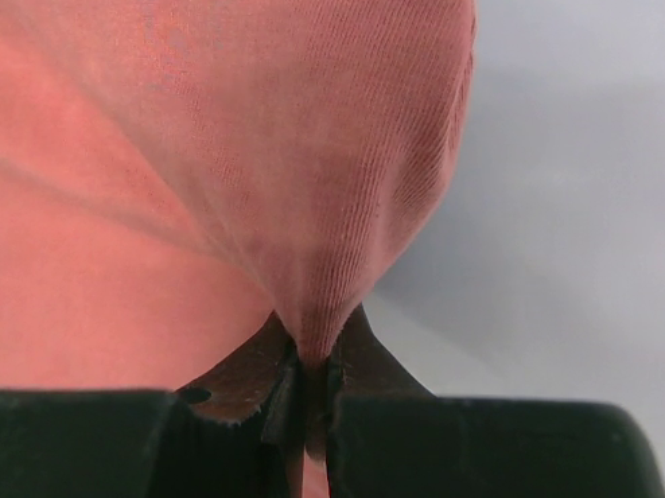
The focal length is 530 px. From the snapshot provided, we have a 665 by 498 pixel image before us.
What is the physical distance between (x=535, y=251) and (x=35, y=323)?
8.99 inches

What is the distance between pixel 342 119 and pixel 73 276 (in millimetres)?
146

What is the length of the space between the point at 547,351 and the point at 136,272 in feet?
0.622

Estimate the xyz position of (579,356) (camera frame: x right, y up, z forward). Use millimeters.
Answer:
(113, -49, 240)

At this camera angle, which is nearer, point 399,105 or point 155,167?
point 399,105

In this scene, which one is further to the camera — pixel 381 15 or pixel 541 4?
pixel 541 4

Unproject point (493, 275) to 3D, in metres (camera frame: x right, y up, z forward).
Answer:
(0.083, -0.013, 0.273)

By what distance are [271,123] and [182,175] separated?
4.1 centimetres

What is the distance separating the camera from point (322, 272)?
0.447ft

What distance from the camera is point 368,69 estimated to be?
139 mm

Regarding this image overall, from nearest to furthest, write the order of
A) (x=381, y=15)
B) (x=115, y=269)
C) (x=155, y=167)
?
(x=381, y=15)
(x=155, y=167)
(x=115, y=269)

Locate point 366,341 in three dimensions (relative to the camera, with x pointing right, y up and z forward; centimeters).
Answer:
(0.7, -1.7, 10.1)

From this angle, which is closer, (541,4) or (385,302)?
(541,4)

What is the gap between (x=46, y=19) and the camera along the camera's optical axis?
184 mm

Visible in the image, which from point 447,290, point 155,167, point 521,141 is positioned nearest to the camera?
point 155,167

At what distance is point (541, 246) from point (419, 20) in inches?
5.84

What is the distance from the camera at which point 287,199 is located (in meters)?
0.145

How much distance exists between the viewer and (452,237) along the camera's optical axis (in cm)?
29.3

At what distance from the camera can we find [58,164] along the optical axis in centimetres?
20.9

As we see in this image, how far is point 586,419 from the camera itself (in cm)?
3.3

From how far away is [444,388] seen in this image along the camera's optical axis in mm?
312

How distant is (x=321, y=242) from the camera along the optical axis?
5.43 inches
